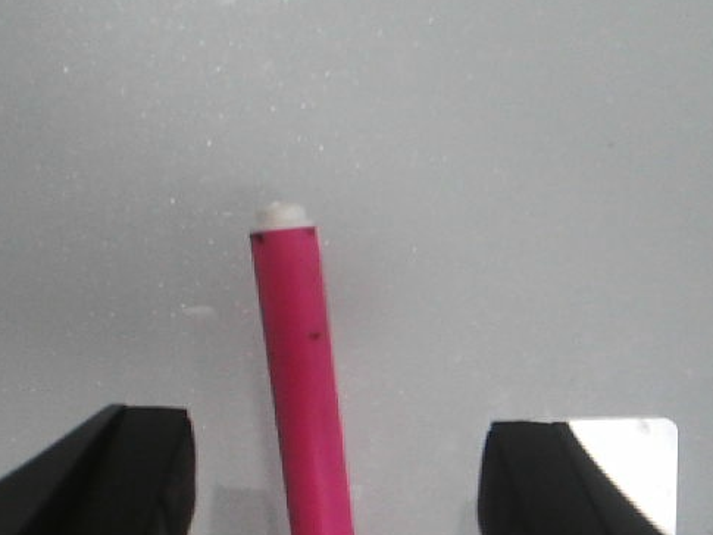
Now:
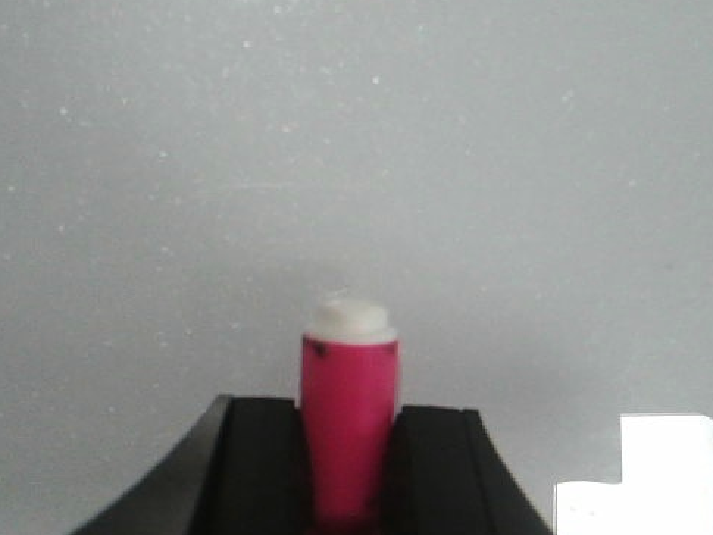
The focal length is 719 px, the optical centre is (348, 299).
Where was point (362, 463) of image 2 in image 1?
[314, 324]
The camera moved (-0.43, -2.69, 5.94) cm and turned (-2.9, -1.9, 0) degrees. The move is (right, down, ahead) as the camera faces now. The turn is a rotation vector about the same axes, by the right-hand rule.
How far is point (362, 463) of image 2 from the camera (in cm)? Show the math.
Match in image 1: (314, 324)
Lens distortion: small
Without the rotation = (314, 324) rotated by (2.9, 1.9, 0) degrees = (338, 288)
Shift in y = 288 - 463 = -175 px
Pixels from centre = 288 - 299 = -11 px
Depth = (focal length * move down - pixels from centre * move ahead) / shift = (719 * (-2.69) - (-11) * 5.94) / (-175) = (-1934.11 - (-65.34)) / (-175) = -1868.77 / (-175) = 10.7 cm
